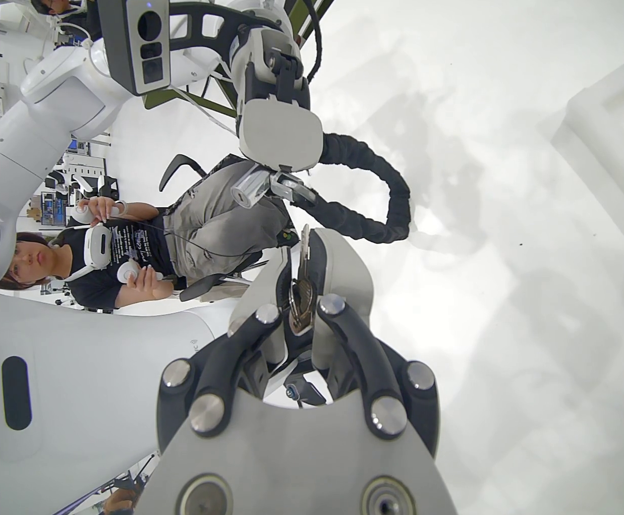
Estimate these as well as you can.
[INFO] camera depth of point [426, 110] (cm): 33
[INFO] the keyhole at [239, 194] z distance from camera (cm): 16
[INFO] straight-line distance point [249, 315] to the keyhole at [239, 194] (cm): 10
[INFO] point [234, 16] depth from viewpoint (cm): 18
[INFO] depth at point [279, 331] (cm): 9
